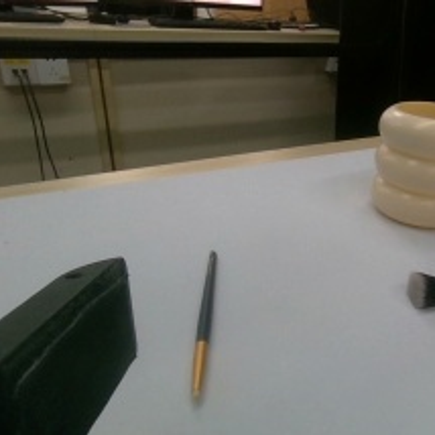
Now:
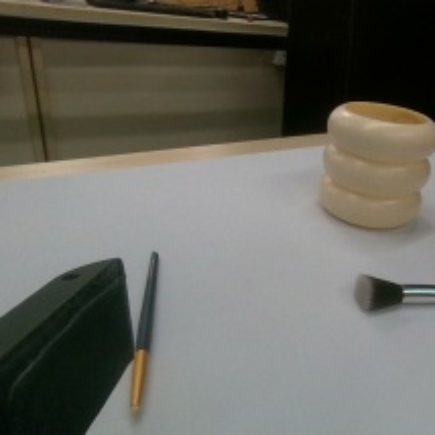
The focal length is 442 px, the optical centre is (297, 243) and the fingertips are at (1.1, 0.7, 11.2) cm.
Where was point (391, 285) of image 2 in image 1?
out of view
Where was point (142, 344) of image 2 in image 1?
[202, 337]
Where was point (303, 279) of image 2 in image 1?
[356, 277]
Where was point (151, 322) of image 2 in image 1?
[210, 317]
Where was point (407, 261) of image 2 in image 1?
out of view
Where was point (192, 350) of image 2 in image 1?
[248, 343]
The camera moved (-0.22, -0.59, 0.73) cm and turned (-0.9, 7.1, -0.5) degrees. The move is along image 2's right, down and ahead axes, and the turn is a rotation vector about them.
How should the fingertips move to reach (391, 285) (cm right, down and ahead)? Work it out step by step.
In image 1: out of view, so can't triangulate
Depth by eye: about 30.2 cm
Right of the camera = (x - centre x) * depth / focal length = (391 - 297) * 30.2 / 442 = 6.4 cm
Down from the camera = (y - centre y) * depth / focal length = (285 - 243) * 30.2 / 442 = 2.9 cm
Offset = (right, down, depth) - fingertips = (6.4, 2.9, 30.2) - (1.1, 0.7, 11.2) = (5.3, 2.2, 19.0) cm
Would the fingertips close on that exact spot? no
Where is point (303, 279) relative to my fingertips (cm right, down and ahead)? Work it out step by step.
In image 1: (356, 277)
Lens distortion: small
Corrected for the turn = (356, 277) rotated by (0.9, -7.1, 0.5) degrees = (301, 270)
Shift in y = 270 - 279 = -9 px, too small to triangulate
Depth by eye: about 32.2 cm
Right of the camera = (x - centre x) * depth / focal length = (303 - 297) * 32.2 / 442 = 0.4 cm
Down from the camera = (y - centre y) * depth / focal length = (279 - 243) * 32.2 / 442 = 2.6 cm
Offset = (right, down, depth) - fingertips = (0.4, 2.6, 32.2) - (1.1, 0.7, 11.2) = (-0.7, 1.9, 21.0) cm
Would the fingertips close on that exact spot? no
